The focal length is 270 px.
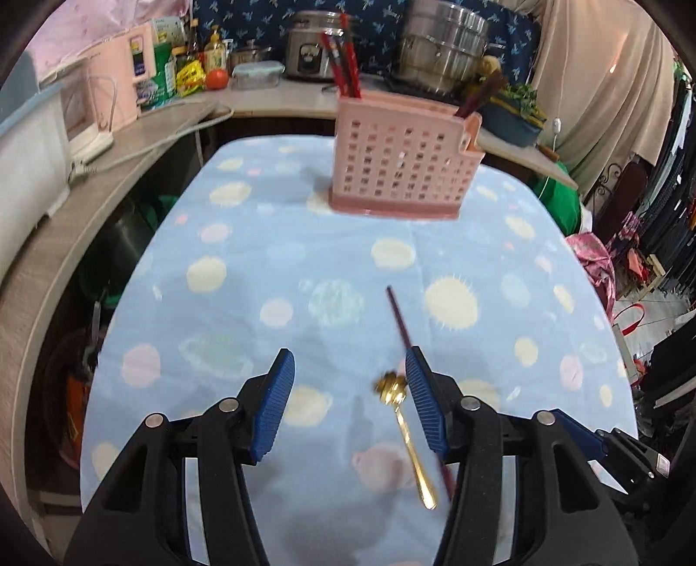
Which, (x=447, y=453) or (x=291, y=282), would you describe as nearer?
(x=447, y=453)

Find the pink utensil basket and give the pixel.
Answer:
[402, 167]

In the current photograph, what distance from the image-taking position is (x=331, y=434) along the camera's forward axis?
0.179 meters

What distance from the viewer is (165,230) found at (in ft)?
0.925

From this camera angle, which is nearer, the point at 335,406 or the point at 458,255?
the point at 335,406

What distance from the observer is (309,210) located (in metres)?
0.328

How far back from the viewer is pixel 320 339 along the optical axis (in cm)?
22.6

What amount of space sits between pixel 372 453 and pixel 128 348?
9.43 inches

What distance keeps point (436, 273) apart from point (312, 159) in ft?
0.932

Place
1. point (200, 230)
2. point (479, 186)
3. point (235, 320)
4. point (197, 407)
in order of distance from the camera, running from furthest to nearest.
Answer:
point (479, 186) → point (200, 230) → point (235, 320) → point (197, 407)

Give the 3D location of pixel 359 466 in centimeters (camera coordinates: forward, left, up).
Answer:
(16.5, -0.8, -13.7)

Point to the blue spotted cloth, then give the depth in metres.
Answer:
(244, 270), 0.260 metres

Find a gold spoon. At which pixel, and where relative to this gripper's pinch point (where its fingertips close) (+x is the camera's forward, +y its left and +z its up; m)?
(402, 425), offset (0.057, -0.043, -0.078)

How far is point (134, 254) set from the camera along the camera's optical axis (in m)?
0.418

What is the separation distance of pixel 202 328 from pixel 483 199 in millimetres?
457

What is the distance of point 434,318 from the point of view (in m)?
0.252

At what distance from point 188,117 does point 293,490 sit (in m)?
0.580

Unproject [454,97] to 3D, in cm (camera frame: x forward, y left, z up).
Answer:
(64.3, -33.2, 57.8)

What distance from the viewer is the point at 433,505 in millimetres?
144

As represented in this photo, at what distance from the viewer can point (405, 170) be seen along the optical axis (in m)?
0.287
